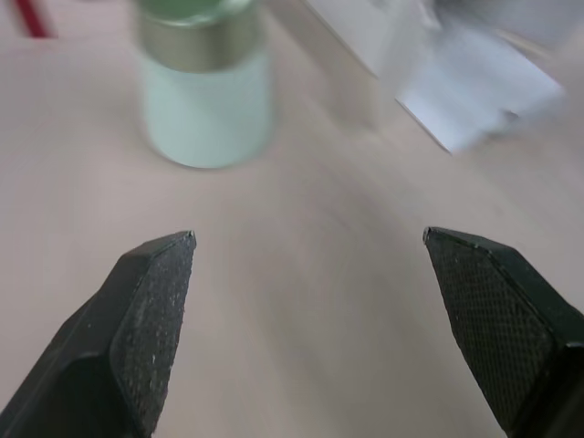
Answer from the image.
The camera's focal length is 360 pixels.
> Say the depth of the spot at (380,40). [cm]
The spot at (380,40) sits about 25.7 centimeters away.
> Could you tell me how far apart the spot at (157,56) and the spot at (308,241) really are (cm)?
Roughly 12.0 centimeters in a straight line.
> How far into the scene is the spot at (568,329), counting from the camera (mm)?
I'd say 57 millimeters.
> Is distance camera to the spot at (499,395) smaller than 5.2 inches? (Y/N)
Y.
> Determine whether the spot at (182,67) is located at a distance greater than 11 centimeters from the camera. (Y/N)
Y.
